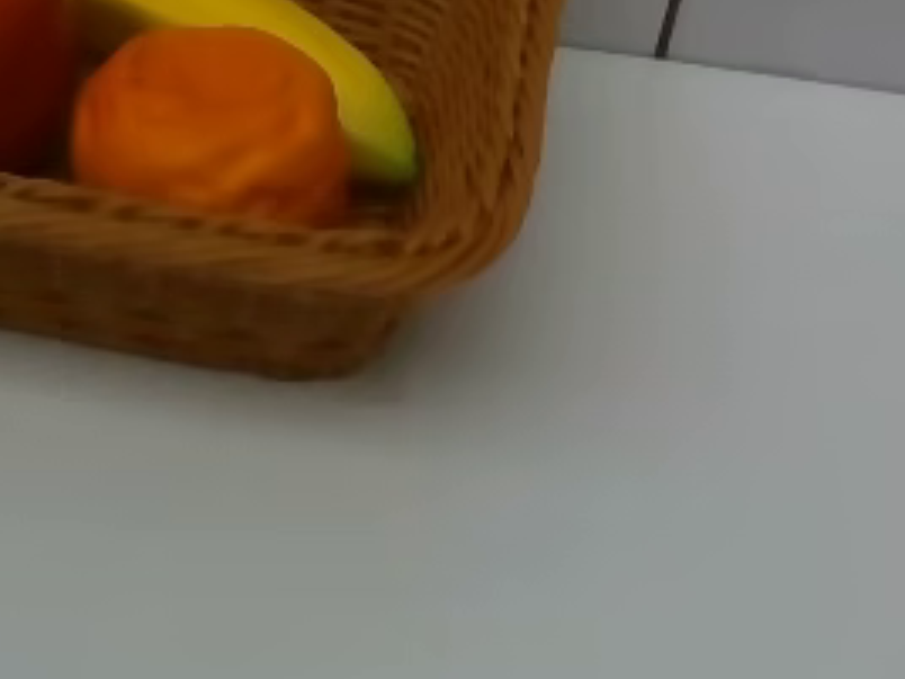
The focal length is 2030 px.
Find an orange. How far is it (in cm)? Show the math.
Pixel: (204, 116)
Edges: (81, 97), (342, 137)
Apparent span = √((342 - 81)² + (137 - 97)²) = 264 px
Actual span ≈ 6.9 cm
Distance = focal length · actual span / apparent span = 2030 · 6.9 / 264 = 53.1 cm
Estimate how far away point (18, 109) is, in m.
0.551
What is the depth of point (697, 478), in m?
0.545
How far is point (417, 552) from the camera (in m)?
0.520
